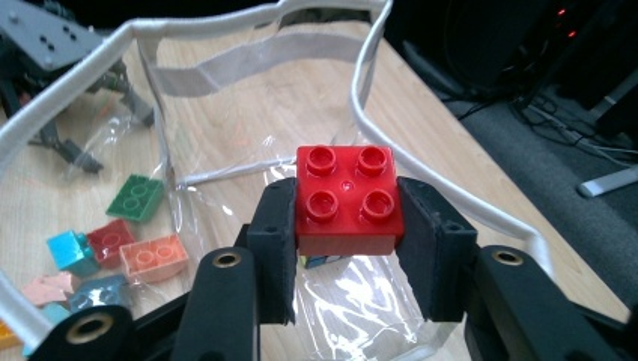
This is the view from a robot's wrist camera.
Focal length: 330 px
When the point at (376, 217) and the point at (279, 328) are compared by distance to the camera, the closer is the point at (376, 217).
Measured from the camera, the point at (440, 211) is 79 millimeters away.
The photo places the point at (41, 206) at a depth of 308 millimeters.
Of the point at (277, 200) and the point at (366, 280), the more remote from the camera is the point at (366, 280).
